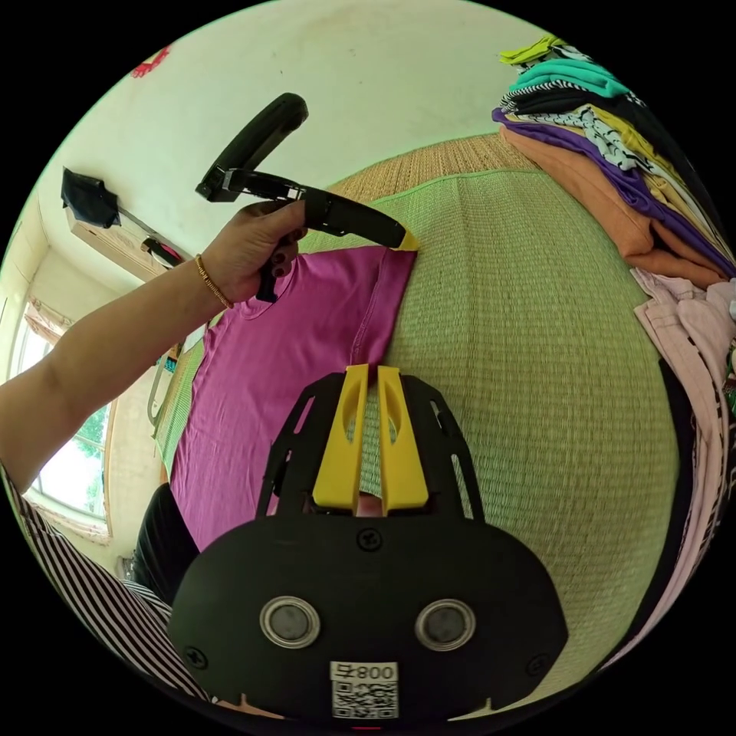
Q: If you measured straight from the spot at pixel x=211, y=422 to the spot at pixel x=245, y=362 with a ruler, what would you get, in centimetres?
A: Approx. 17.3cm.
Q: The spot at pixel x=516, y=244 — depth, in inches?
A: Approx. 7.4in.
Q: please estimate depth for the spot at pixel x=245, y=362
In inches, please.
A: Approx. 15.5in.
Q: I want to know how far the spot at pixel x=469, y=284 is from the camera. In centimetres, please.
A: Approx. 20.0cm.
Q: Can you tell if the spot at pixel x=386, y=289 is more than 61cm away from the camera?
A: No.
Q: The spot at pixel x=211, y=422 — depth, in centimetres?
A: Approx. 40.2cm.
